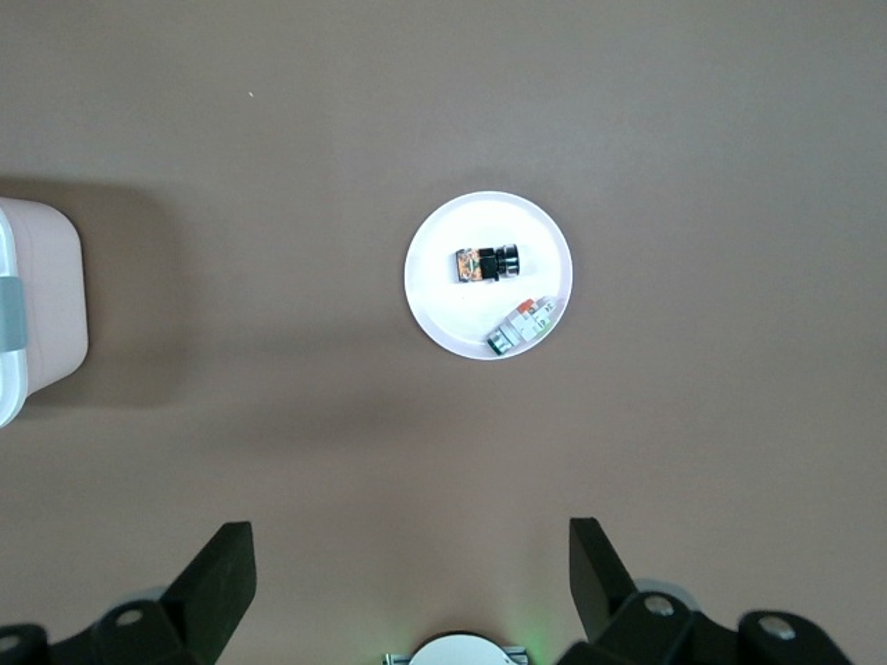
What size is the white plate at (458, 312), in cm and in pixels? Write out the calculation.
True size ≈ 18.5 cm
Opposite edges: (488, 191), (488, 359)
Size in pixels = 359 − 191 = 168 px
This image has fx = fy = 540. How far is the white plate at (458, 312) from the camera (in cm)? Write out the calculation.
Distance from the camera = focal length × true size / size in pixels = 540 × 18.5 / 168 = 59.5 cm
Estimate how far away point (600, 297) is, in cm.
61.0
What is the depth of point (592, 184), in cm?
58.7
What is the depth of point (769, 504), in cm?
65.9
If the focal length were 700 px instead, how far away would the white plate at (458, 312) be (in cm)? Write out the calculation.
Distance from the camera = focal length × true size / size in pixels = 700 × 18.5 / 168 = 77.1 cm
